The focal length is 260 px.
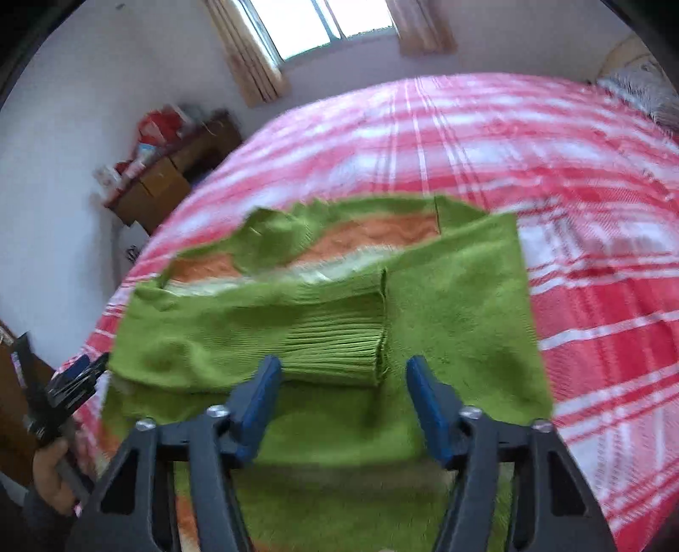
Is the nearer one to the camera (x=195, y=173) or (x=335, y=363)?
(x=335, y=363)

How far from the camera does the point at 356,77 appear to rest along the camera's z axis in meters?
1.395

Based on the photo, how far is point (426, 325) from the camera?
145 mm

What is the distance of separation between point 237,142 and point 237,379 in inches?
91.28

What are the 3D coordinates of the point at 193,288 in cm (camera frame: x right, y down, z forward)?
(-18.0, -0.4, 28.0)

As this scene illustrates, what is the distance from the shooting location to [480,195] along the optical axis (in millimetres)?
210

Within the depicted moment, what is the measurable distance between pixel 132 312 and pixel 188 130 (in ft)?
6.605

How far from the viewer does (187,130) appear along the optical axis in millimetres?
1517

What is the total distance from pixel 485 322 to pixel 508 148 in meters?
0.266

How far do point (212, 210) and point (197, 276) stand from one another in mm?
197

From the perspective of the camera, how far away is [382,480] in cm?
10.0

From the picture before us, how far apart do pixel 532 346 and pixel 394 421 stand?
0.083 m

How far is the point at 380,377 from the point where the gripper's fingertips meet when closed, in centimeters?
2.0

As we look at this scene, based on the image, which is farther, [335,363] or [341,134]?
[341,134]

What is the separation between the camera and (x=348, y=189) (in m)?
0.288

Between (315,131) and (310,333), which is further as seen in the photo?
(315,131)

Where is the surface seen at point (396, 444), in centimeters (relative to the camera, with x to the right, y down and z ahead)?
(2.6, 7.2, 10.7)

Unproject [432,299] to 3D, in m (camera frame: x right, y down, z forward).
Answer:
(0.055, 0.005, 0.153)

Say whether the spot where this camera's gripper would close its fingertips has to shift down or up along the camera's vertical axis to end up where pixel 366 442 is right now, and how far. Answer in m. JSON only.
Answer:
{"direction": "down", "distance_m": 0.037}

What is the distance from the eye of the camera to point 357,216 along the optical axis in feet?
0.769

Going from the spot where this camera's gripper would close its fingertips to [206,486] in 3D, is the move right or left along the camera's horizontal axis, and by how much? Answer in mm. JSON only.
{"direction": "left", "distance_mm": 34}

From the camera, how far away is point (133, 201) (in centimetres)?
121.1

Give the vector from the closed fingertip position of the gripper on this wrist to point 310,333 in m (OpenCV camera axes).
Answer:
(-0.021, -0.011, 0.030)

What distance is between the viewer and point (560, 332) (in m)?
0.116

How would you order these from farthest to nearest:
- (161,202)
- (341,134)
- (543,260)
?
(161,202) > (341,134) > (543,260)

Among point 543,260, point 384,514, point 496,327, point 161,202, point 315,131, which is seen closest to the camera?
point 384,514

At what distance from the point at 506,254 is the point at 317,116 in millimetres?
796
